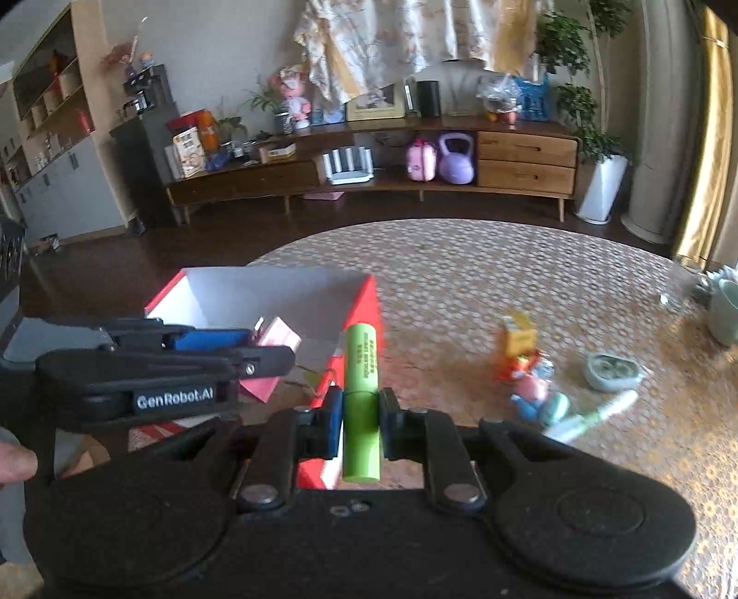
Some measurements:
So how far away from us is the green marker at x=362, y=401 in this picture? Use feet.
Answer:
0.4 feet.
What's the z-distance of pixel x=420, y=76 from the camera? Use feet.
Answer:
5.0 feet.
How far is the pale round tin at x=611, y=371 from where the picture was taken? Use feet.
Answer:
1.0 feet.
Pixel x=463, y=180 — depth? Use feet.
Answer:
5.2 feet.
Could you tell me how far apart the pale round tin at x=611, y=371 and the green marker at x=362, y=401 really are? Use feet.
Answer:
1.1 feet.
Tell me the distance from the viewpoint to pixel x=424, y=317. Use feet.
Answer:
1.5 feet.
